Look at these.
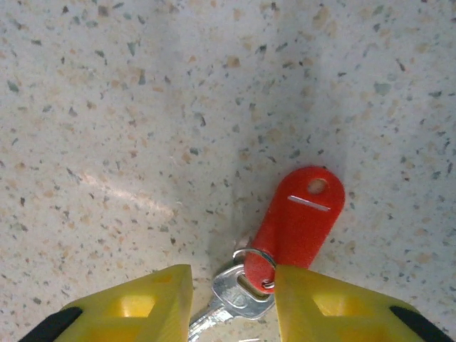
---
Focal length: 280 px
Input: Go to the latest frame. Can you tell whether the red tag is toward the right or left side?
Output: Right
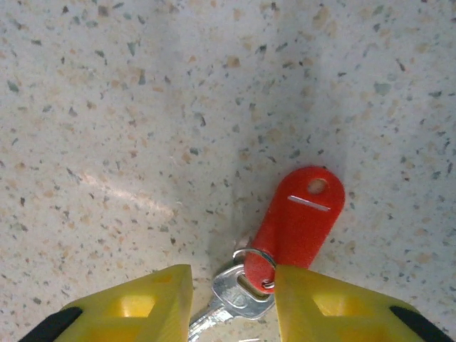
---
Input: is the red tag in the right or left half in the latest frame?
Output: Right
